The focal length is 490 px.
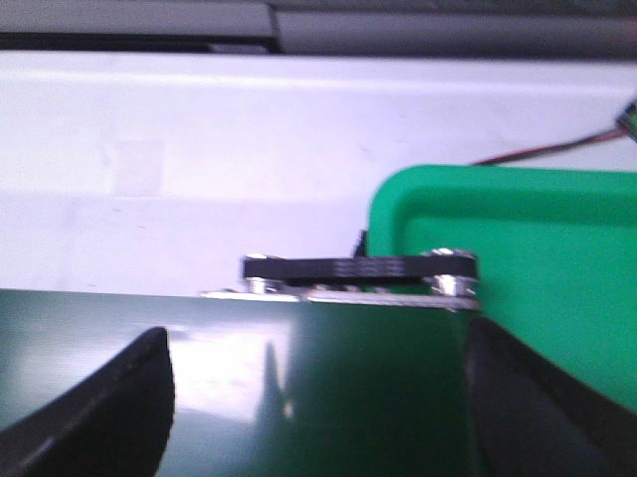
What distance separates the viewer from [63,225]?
30.9cm

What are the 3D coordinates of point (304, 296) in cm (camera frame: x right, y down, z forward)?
(-0.5, 3.2, 22.7)

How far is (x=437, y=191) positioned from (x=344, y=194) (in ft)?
0.20

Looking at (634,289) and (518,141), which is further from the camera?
(518,141)

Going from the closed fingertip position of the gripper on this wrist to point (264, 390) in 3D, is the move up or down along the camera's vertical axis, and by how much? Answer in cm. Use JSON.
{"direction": "down", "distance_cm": 3.9}

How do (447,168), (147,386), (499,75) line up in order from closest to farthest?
(147,386) < (447,168) < (499,75)

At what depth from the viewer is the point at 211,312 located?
225 millimetres

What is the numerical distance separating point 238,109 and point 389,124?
0.342ft

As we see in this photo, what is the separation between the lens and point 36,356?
0.725 ft

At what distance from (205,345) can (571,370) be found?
0.20 meters

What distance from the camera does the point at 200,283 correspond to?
0.966 feet

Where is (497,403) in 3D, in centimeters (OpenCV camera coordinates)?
(3.5, 3.5, 9.6)

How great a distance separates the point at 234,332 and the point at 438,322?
92 mm

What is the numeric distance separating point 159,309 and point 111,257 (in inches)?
3.65

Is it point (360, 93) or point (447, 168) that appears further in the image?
point (360, 93)

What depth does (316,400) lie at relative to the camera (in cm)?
21.3

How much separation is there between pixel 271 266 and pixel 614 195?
7.81 inches

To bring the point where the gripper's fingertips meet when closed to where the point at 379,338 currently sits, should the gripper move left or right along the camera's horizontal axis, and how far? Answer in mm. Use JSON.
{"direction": "right", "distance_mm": 26}

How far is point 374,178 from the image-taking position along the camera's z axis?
31.7 centimetres

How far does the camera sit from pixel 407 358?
0.712 feet

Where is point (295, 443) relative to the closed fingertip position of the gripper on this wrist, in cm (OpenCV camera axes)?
(-1.1, 6.0, 9.1)

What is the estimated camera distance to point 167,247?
11.90 inches

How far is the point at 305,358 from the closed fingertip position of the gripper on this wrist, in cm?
10.5

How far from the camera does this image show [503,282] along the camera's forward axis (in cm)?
29.3

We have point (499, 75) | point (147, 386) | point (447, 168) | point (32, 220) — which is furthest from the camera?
point (499, 75)

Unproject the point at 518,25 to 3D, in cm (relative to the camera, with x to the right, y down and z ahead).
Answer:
(13.4, -13.3, 32.6)
